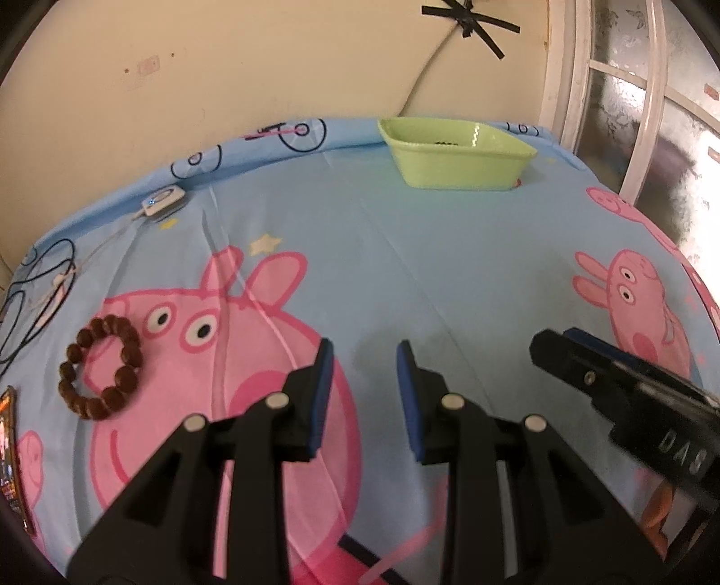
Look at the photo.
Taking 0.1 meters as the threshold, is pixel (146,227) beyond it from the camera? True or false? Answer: True
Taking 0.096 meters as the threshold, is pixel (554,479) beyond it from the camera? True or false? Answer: False
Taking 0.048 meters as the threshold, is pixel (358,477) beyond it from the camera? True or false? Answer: True
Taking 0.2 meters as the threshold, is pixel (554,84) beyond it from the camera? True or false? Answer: True
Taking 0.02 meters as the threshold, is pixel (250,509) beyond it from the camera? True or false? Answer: True
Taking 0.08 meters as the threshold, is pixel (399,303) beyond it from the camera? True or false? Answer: True
